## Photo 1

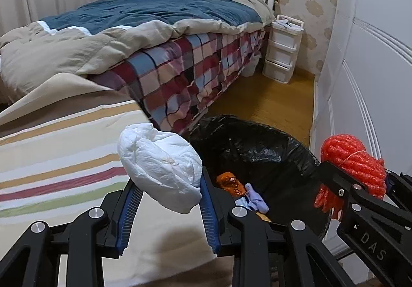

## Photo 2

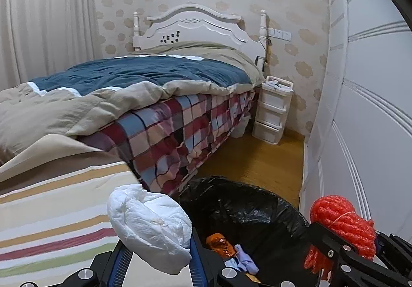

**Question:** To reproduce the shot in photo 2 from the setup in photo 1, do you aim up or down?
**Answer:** up

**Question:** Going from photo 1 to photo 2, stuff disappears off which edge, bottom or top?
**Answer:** bottom

